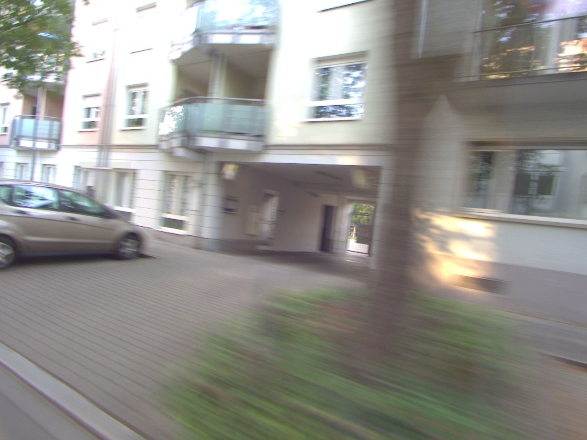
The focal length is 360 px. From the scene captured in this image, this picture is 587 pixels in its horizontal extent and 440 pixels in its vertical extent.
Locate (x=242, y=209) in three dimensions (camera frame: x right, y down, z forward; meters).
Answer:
(-1.78, -0.34, 12.69)

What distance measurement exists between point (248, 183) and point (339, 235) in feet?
27.6

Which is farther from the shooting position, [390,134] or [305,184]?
[305,184]

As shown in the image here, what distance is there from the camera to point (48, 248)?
7020mm

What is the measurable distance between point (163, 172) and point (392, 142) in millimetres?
11580

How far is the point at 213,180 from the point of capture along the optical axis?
11174 millimetres

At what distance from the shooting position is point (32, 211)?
6.78m

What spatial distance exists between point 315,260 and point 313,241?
4653 mm

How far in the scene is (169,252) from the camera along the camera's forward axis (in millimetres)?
9674

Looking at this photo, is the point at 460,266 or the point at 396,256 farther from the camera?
the point at 460,266

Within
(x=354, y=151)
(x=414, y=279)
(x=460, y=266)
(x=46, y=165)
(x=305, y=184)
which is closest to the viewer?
(x=414, y=279)

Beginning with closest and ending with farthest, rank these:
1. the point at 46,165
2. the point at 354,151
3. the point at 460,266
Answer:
the point at 460,266 < the point at 354,151 < the point at 46,165

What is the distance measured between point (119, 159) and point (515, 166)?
13905 mm

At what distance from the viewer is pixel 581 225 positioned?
636 centimetres

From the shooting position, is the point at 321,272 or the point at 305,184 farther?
the point at 305,184

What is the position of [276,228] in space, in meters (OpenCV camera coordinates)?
(-0.66, 0.34, 14.58)

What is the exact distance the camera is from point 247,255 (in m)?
11.3

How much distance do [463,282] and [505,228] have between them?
1.29 m

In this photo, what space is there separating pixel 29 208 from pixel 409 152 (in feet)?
23.8

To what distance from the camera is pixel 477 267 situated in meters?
7.20

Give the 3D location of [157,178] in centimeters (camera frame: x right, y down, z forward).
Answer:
(-470, -139, 1257)

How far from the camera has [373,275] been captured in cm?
216

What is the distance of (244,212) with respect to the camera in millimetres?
12777
